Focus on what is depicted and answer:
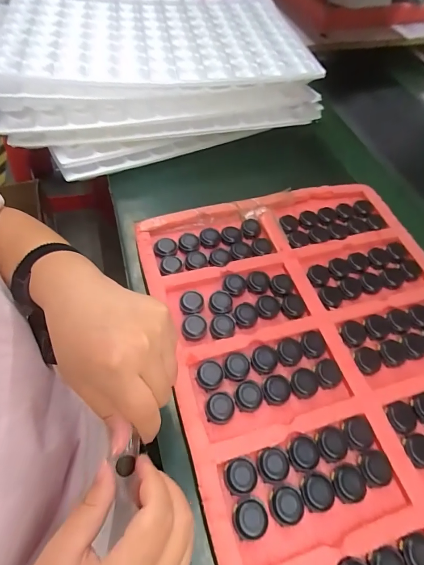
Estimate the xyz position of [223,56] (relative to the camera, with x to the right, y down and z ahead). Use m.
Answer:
(0.020, -0.385, 0.574)

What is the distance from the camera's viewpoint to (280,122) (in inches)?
22.56

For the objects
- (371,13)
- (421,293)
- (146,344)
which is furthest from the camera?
(371,13)

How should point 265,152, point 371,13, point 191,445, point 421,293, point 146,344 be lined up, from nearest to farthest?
point 146,344
point 191,445
point 421,293
point 265,152
point 371,13

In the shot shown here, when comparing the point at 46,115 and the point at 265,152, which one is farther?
the point at 265,152

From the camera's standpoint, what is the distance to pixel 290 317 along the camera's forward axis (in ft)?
1.40

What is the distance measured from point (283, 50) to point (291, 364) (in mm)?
540

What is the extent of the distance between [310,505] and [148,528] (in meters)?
0.19

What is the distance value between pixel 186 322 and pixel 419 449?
0.27 m

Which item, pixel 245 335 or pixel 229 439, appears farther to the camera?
pixel 245 335

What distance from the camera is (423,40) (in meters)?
0.83

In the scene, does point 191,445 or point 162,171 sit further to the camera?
point 162,171

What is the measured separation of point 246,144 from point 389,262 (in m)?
0.33

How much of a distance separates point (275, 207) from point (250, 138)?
0.19 meters

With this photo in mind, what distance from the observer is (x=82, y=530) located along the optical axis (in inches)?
8.43

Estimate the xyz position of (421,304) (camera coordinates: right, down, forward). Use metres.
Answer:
(0.264, 0.027, 0.447)

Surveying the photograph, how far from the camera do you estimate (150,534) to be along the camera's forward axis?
20.1 centimetres

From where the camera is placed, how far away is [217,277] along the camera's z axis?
446 millimetres

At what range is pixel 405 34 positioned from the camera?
2.771ft

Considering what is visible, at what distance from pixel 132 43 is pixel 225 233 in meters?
0.39

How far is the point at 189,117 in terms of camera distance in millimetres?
541

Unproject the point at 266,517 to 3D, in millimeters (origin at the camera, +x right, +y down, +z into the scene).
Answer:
(47, 203, 315)

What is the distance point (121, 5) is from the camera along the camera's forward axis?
2.183ft
